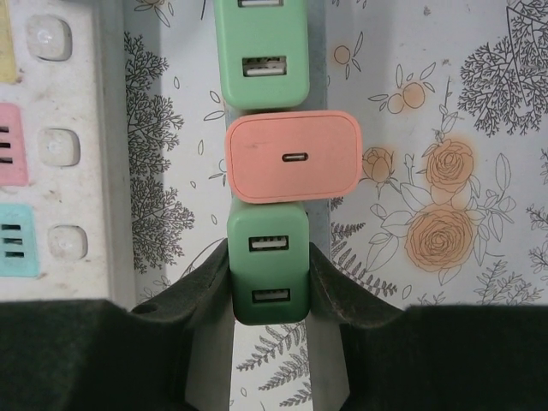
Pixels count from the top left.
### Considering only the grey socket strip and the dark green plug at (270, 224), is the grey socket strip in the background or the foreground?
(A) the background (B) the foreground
(A)

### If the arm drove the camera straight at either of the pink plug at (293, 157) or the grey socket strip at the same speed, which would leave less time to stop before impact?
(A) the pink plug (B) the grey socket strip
(A)

